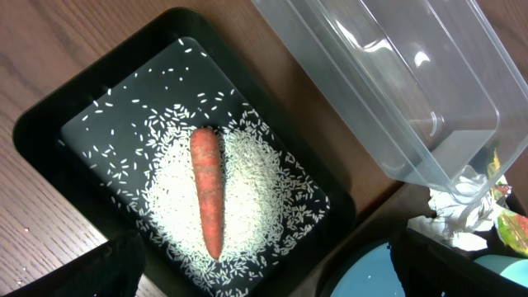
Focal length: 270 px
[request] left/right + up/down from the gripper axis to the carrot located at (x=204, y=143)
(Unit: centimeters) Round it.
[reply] 6cm left, then 3cm down
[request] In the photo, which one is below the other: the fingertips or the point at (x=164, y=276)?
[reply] the point at (x=164, y=276)
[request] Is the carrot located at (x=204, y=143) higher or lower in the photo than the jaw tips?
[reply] higher
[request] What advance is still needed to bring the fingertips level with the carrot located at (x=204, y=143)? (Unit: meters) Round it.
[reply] 0.16m
